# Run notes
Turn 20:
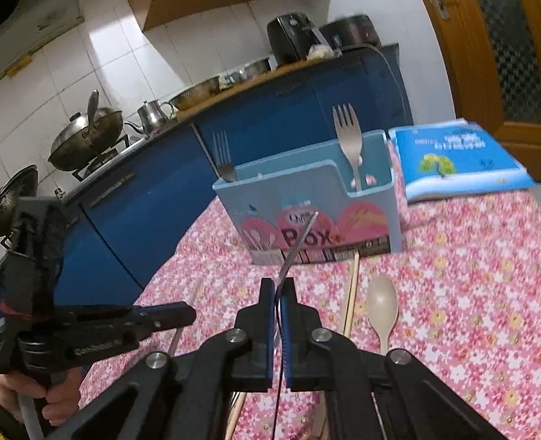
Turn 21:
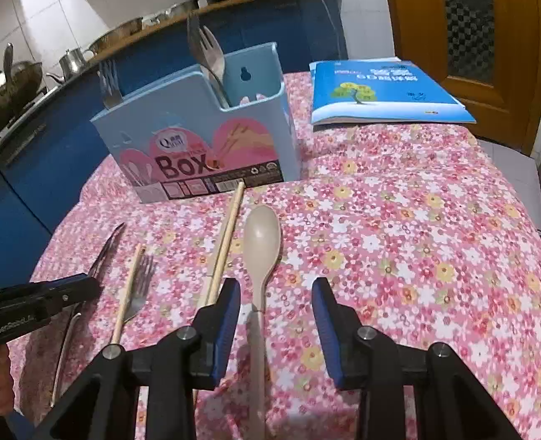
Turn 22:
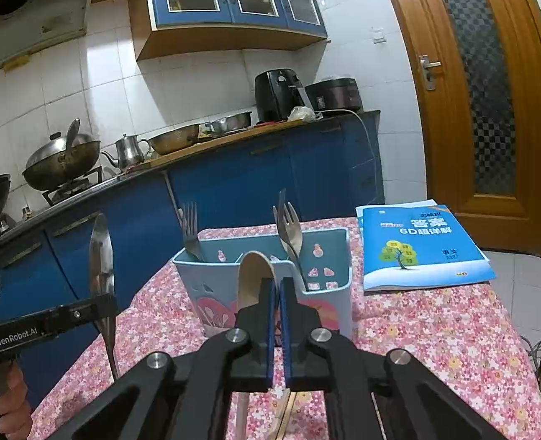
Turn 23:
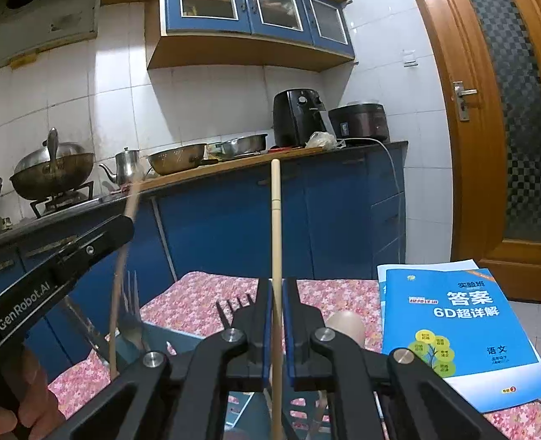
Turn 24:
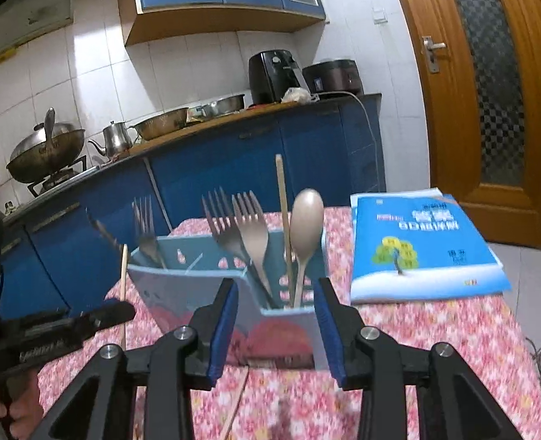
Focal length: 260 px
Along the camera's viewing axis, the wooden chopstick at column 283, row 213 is 20.9 cm out.
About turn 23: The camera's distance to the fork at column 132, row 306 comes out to 18.7 cm.
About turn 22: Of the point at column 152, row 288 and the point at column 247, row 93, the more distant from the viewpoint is the point at column 247, row 93.
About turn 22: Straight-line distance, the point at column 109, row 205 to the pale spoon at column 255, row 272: 60.7 cm.
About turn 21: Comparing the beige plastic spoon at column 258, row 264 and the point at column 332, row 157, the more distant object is the point at column 332, row 157.
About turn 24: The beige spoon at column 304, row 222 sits 20.1 cm from the camera.
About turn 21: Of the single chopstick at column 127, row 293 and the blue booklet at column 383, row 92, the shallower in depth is the single chopstick.
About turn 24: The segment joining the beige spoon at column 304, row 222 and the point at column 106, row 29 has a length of 130.2 cm.
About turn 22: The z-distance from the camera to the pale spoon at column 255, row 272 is 13.0 cm.
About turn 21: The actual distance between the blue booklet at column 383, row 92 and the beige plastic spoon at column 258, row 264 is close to 27.5 cm.
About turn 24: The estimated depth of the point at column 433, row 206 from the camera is 38.8 cm.
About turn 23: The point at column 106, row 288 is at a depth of 51.3 cm.
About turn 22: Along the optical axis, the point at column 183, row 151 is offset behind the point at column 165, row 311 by 30.1 cm.
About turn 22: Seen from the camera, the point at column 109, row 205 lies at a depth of 57.2 cm.
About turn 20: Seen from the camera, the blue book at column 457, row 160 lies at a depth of 30.6 cm.
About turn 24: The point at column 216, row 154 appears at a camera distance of 73.5 cm.
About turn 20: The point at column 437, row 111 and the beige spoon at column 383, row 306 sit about 147.7 cm from each other.
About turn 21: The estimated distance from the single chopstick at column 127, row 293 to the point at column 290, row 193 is 15.5 cm.
